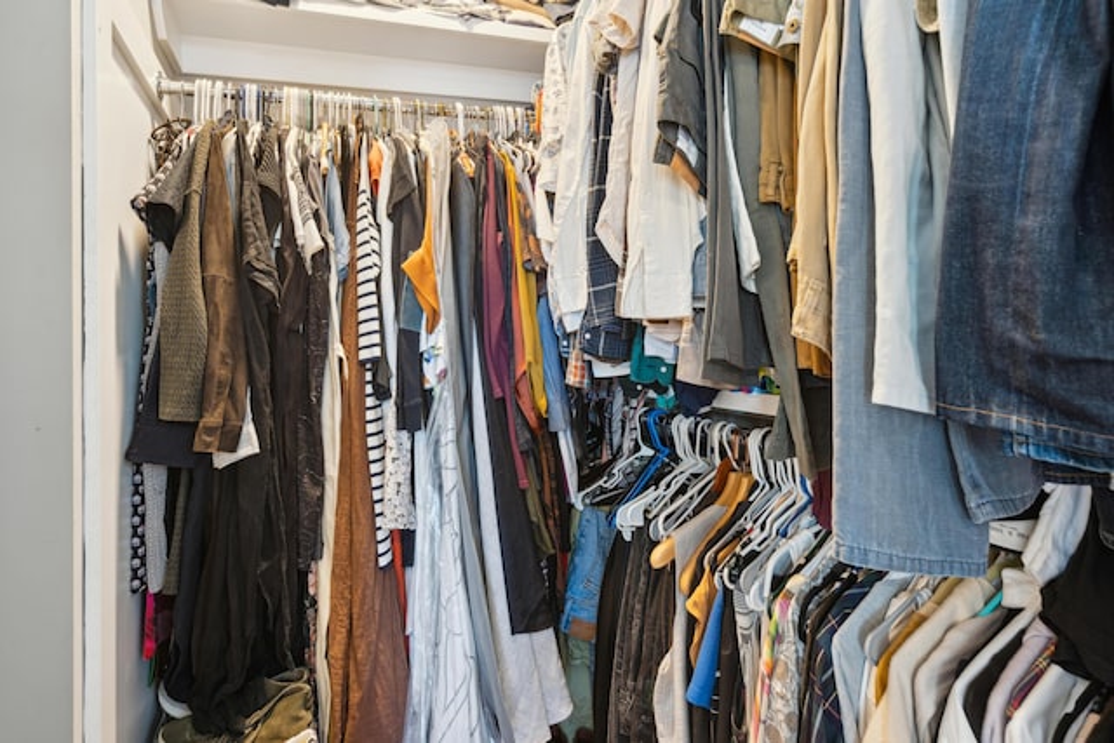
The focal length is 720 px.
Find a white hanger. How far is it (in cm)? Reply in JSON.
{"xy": [667, 482], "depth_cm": 152.5}
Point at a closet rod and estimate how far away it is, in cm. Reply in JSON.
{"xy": [350, 100], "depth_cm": 161.0}
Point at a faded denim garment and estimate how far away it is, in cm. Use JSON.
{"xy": [587, 573], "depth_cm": 165.1}
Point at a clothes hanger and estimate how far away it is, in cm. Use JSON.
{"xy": [646, 477], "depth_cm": 160.0}
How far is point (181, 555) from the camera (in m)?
1.325
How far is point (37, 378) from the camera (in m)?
1.045
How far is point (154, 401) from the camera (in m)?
1.270
